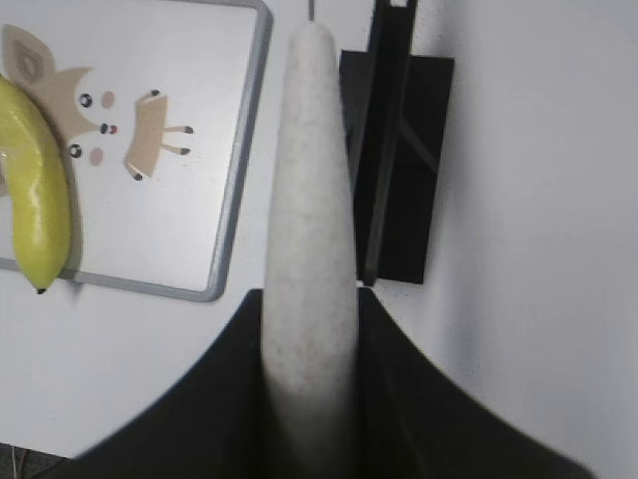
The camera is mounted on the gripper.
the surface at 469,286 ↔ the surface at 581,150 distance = 114 mm
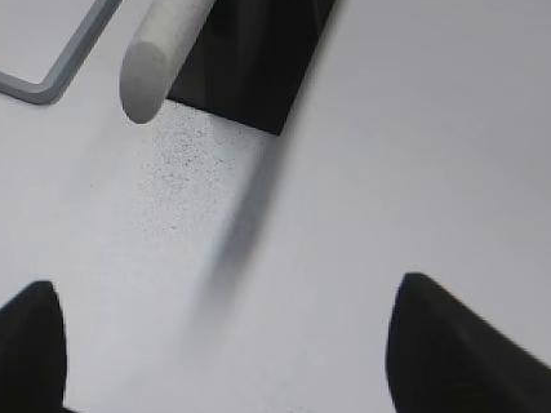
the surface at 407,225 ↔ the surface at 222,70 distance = 136 mm
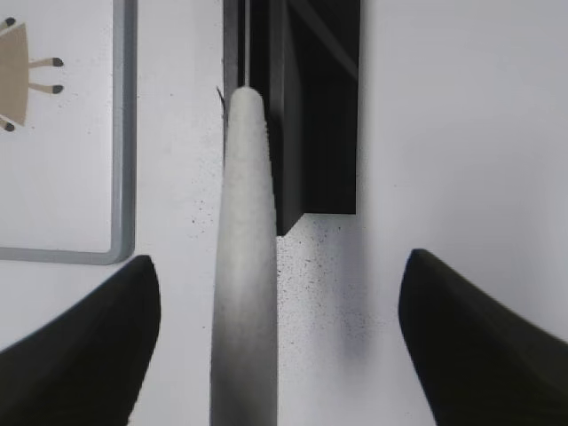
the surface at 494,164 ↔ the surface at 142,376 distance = 218 mm
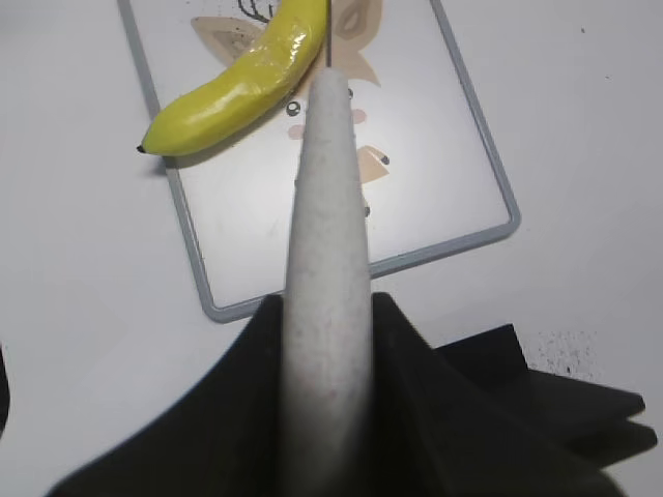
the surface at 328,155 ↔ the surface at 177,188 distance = 248 mm
